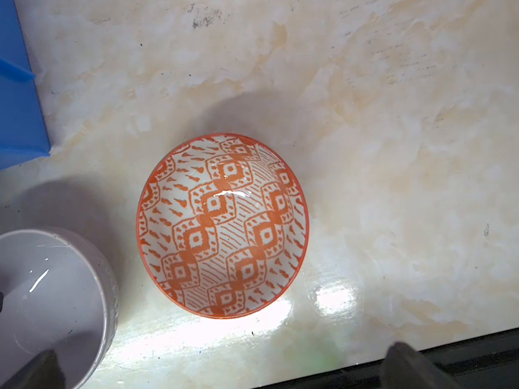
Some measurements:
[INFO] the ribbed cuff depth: not found
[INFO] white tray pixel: can't see any white tray
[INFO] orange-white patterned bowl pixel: [222, 226]
